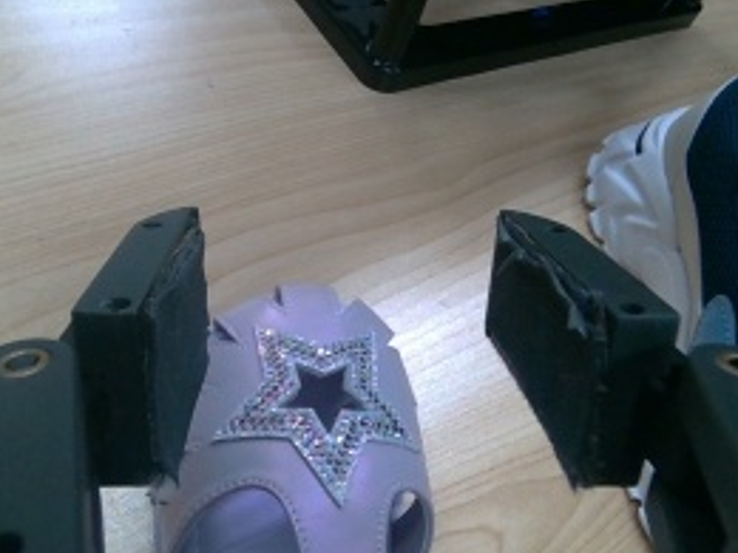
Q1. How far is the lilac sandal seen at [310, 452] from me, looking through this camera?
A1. It's about 13.6cm away.

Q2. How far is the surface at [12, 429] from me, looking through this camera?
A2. It's about 6.0cm away.

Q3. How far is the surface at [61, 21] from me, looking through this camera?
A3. It's about 26.3cm away.

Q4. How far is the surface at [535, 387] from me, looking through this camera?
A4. It's about 10.1cm away.

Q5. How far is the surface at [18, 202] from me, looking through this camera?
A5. It's about 20.6cm away.

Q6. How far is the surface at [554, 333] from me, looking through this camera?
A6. It's about 9.4cm away.

